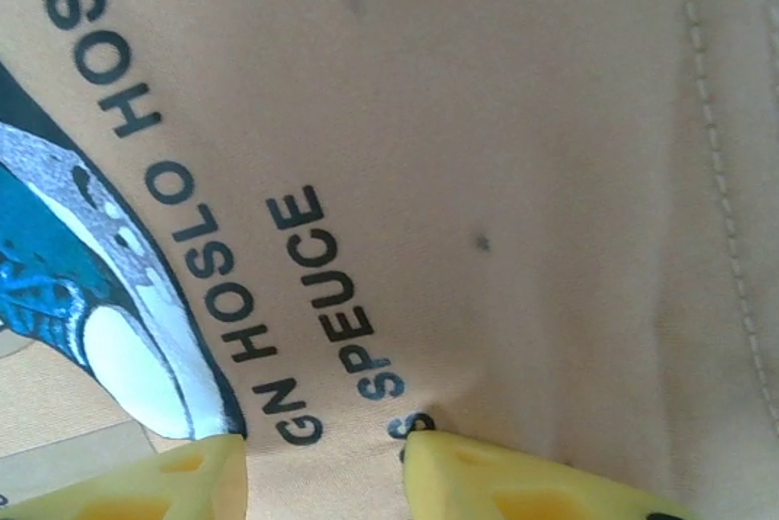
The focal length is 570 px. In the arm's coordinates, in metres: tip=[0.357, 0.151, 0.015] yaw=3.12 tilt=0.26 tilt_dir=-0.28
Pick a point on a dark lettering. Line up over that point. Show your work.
Dark lettering: pixel (338, 293)
Going straight down, the gripper lands at: (331, 457)
Offset right in the picture ≈ 0.002 m
Offset up in the picture ≈ 0.031 m
Picture right, in the arm's axes = (cos(yaw), sin(yaw)) = (cos(3.12), sin(3.12)) = (-1.000, 0.022)
Picture up, in the arm's axes = (-sin(yaw), cos(yaw)) = (-0.022, -1.000)
Move = offset right * picture right + offset up * picture up = 0.002 * (-1.000, 0.022) + 0.031 * (-0.022, -1.000) = (-0.003, -0.031) m
New position = tip + move = (0.357, 0.151) + (-0.003, -0.031) = (0.354, 0.120) m
Distance to move = sqrt((-0.003)^2 + (-0.031)^2) = 0.031 m
Lined up already (within 0.02 m)? 0.031 >= 0.02, so no
